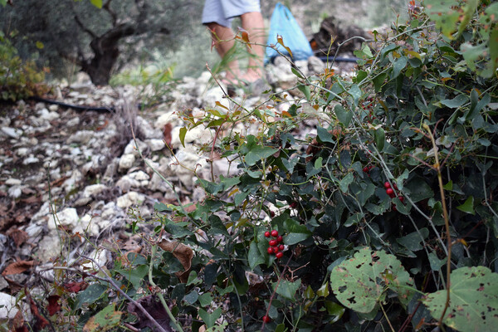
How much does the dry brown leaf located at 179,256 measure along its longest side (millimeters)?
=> Around 65 mm.
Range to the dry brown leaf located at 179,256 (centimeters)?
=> Around 78.5 cm.
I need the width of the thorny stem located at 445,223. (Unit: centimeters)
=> Around 0.4 cm.
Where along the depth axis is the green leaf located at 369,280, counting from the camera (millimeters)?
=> Around 710 mm.
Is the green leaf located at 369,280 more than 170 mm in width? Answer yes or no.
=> No.
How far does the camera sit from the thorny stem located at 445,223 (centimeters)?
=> Around 68.1 cm.
